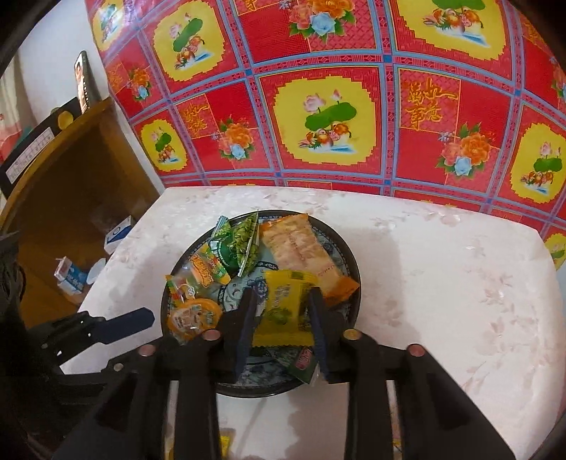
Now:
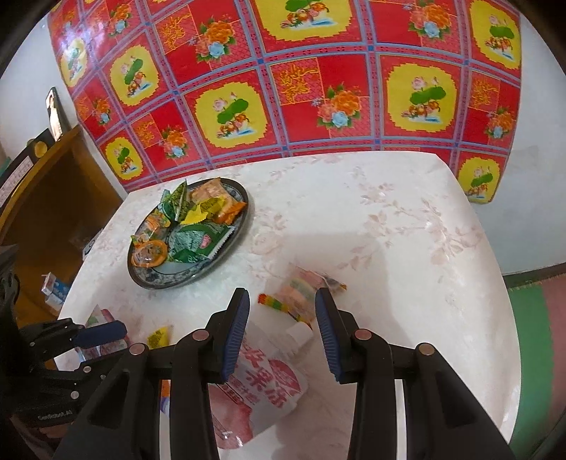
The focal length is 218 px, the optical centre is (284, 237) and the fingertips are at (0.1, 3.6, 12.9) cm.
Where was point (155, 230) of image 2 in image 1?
[205, 284]
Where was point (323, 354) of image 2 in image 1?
out of view
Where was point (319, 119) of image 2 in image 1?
[441, 159]
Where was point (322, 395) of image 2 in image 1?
out of view
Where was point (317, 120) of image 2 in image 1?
[438, 160]
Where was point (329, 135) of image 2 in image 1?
[445, 181]
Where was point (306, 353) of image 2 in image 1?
out of view
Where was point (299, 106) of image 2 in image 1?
[422, 136]
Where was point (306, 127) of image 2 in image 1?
[422, 165]
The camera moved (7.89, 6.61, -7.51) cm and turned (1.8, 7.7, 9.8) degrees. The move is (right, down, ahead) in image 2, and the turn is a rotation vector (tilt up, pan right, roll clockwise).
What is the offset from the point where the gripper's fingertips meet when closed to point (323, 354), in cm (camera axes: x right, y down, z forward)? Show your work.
Same point in image 1: out of view, so can't triangulate
Estimated depth ≈ 13.5 cm
Right of the camera ≈ 2.8 cm
Down from the camera ≈ 8.2 cm
From the fingertips = (right, down, depth) - fingertips = (2.8, 8.2, 13.5) - (0.1, 3.6, 12.9) = (2.7, 4.6, 0.6) cm
Is that point where the fingertips would close? no
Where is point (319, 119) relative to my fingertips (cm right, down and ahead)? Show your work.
Same point in image 1: (441, 159)
Lens distortion: too large to triangulate
Estimated depth ≈ 28.2 cm
Right of the camera ≈ 5.2 cm
Down from the camera ≈ -17.3 cm
From the fingertips = (right, down, depth) - fingertips = (5.2, -17.3, 28.2) - (0.1, 3.6, 12.9) = (5.1, -20.9, 15.3) cm
Is that point where the fingertips would close? no
